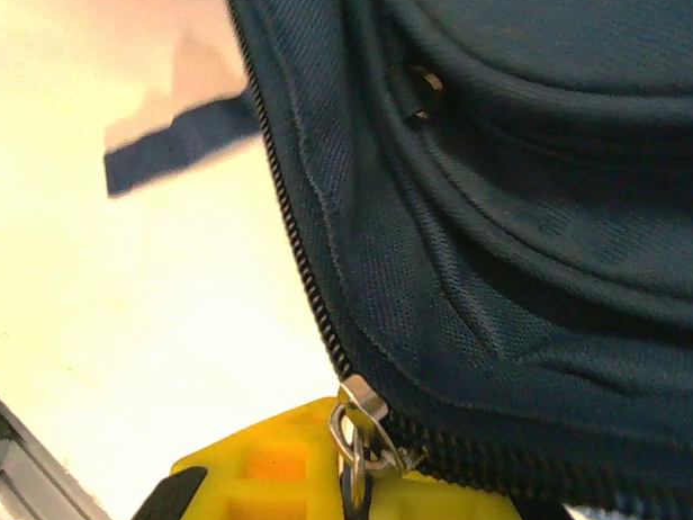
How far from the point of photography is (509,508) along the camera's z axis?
0.177ft

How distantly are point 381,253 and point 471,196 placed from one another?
0.044 meters

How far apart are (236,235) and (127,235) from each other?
2.87 inches

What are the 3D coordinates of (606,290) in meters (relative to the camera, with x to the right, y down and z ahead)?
(0.078, 0.009, 0.132)

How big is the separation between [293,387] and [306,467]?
0.421ft

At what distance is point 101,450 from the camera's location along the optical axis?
0.242 m

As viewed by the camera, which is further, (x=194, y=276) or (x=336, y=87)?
(x=194, y=276)

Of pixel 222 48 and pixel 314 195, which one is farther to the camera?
pixel 222 48

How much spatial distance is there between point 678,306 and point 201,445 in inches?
7.94

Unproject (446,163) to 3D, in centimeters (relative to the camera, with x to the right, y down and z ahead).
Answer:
(3.5, -3.4, 15.8)

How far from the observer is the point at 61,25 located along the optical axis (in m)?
0.261

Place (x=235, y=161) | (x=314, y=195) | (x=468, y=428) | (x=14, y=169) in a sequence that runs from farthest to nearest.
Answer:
(x=14, y=169) → (x=235, y=161) → (x=314, y=195) → (x=468, y=428)

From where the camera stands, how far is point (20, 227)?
0.907ft

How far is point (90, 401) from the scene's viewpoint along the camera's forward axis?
0.810ft

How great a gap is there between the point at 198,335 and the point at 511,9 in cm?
18.7

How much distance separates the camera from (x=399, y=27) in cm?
16.4

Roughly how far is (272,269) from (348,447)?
0.134 m

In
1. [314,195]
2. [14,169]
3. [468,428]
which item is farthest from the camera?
[14,169]

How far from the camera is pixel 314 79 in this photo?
0.134 metres

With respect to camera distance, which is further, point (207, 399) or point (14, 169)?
point (14, 169)

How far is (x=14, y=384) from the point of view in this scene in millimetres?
278

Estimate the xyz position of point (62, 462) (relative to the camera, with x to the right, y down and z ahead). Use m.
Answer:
(-0.167, 0.119, 0.257)

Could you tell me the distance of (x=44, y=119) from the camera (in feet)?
0.878
